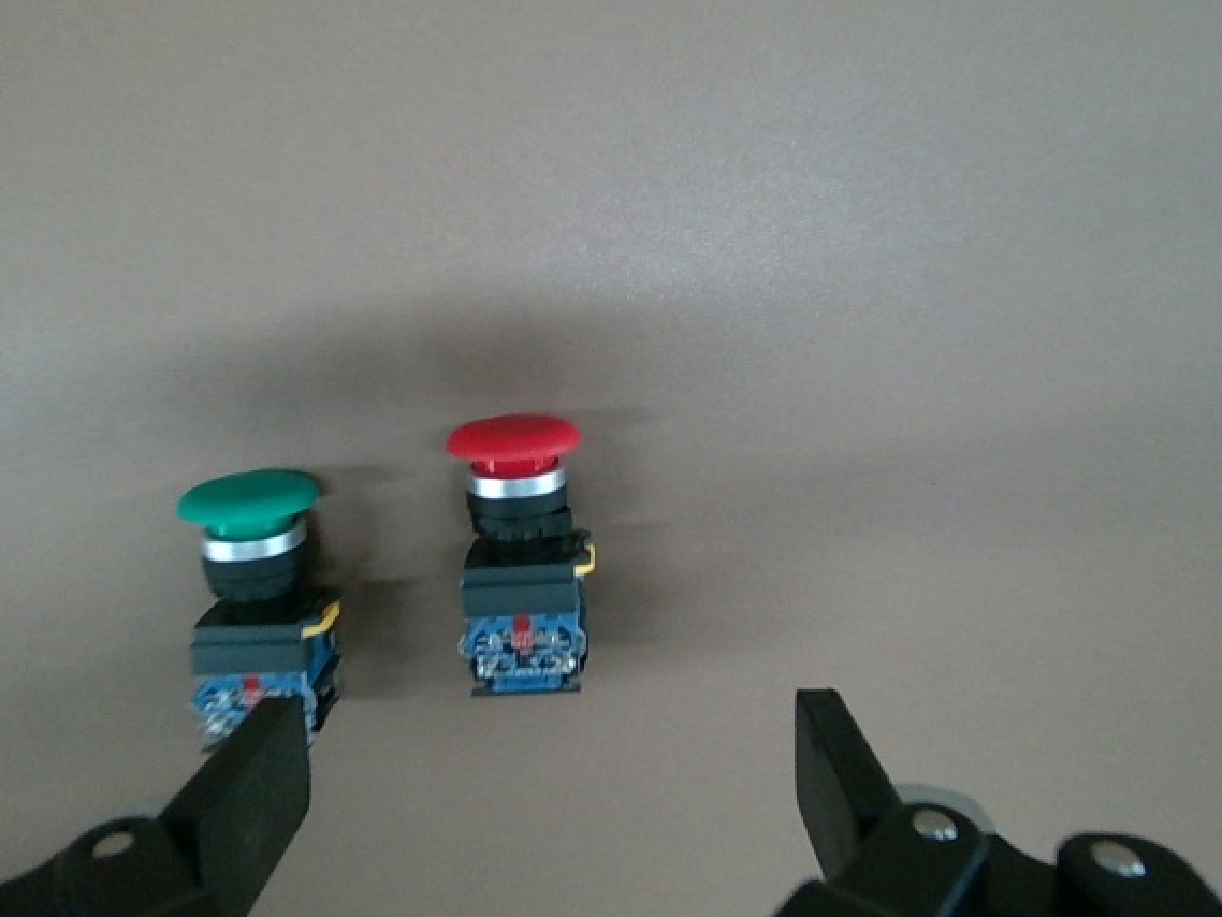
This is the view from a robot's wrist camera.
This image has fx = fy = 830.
### To decrease the gap between the green-capped button near (241, 507) and the red button near (503, 445) by moving only the green-capped button near (241, 507), do I sweep it right or left in the image?
right

### Once the picture is given a quarter turn to the right, is the green-capped button near (241, 507) positioned higher or lower than the red button near (503, 445)?
higher

